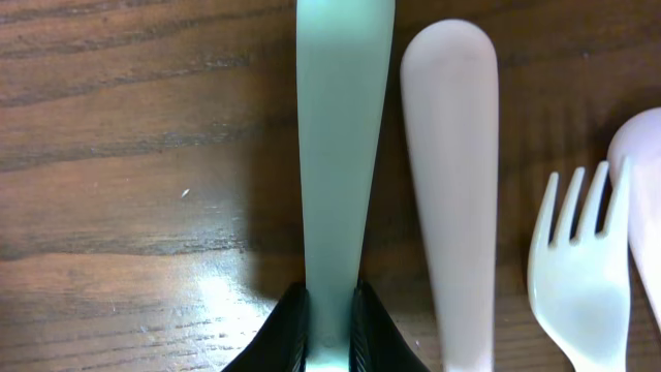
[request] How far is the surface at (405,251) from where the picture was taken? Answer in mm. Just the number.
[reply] 94
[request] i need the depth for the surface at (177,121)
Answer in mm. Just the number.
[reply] 88
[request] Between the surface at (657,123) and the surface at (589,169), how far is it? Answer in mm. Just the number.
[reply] 17
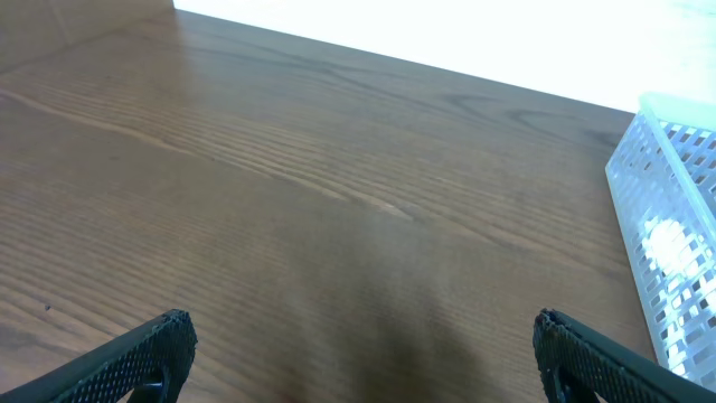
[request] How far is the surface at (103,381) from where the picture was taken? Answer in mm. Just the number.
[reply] 65
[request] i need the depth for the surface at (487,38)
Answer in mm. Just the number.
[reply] 531
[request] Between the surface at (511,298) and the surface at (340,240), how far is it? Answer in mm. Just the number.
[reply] 140
